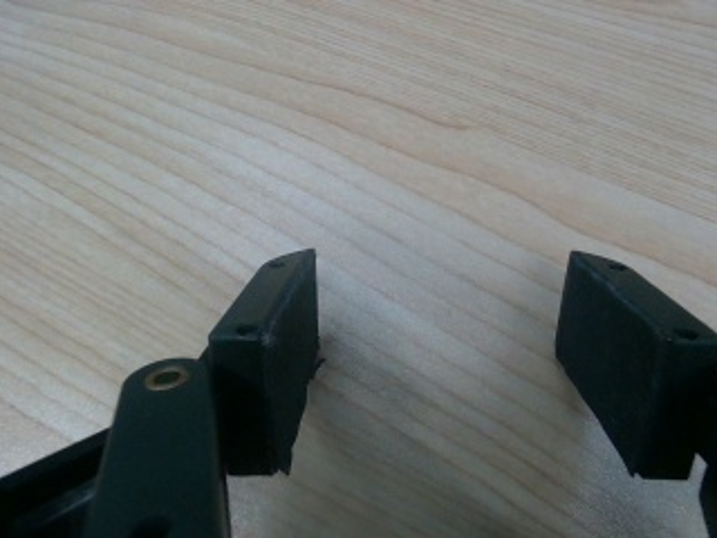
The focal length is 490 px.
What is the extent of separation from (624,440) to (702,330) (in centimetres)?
2.0

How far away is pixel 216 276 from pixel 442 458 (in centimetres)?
6.7

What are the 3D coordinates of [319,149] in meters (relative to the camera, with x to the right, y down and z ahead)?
(-0.011, -0.034, 0.139)

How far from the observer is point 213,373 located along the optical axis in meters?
0.067

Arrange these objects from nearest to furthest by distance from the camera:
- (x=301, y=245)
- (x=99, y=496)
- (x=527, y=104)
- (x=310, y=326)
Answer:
(x=99, y=496)
(x=310, y=326)
(x=301, y=245)
(x=527, y=104)

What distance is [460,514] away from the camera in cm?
9.1

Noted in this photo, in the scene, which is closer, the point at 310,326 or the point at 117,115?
the point at 310,326

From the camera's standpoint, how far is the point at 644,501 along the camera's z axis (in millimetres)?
90

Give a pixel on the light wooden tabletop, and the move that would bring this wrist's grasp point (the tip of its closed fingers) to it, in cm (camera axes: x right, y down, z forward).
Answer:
[455, 124], offset (1.2, -4.9, 3.0)

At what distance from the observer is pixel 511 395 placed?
10.2cm

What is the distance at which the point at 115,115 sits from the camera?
5.94 inches

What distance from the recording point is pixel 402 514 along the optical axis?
3.62 inches

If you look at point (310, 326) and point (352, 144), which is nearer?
point (310, 326)

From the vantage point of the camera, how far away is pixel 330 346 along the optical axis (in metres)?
0.110

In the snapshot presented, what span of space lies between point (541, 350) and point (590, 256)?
0.029 meters

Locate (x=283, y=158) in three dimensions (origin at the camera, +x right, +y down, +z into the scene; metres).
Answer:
(-0.021, -0.031, 0.138)

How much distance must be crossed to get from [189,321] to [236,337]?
0.180ft

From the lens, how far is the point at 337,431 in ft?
0.330
